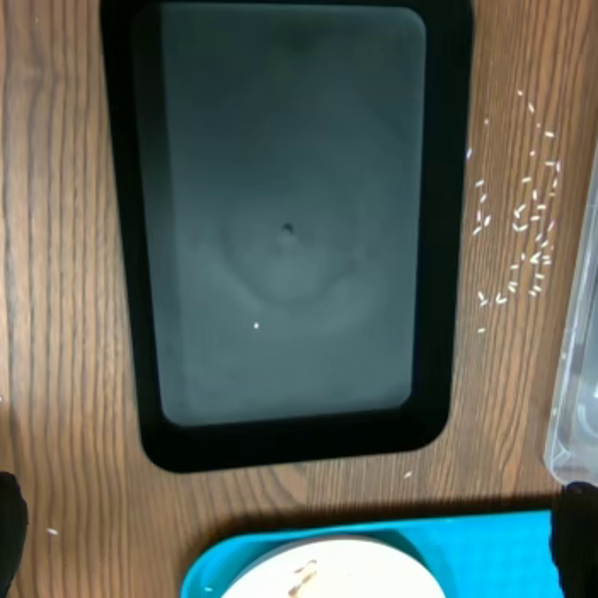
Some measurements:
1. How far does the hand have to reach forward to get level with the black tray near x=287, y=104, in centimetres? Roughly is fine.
The forward offset of the black tray near x=287, y=104 from the gripper's fingertips along the tool axis is 26 cm.
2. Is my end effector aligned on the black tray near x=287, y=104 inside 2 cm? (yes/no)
No.
